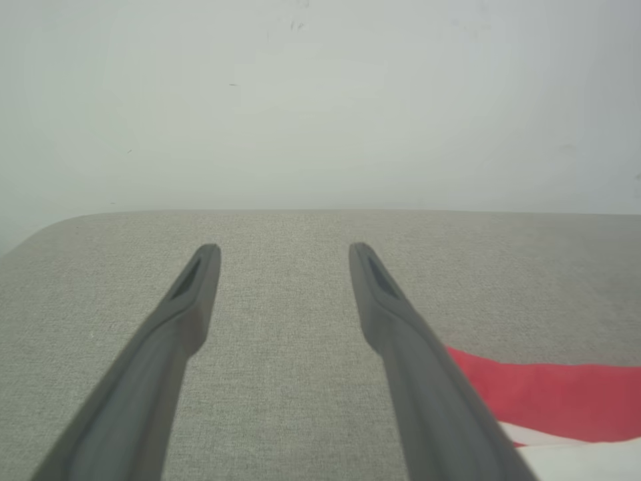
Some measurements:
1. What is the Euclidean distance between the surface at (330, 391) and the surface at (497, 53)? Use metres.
0.608 meters
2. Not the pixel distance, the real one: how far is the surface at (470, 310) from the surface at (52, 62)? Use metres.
0.732 meters
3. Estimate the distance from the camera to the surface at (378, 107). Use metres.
0.589 meters
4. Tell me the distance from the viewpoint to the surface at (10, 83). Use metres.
0.513 meters
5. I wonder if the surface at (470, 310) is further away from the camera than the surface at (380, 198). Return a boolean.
False
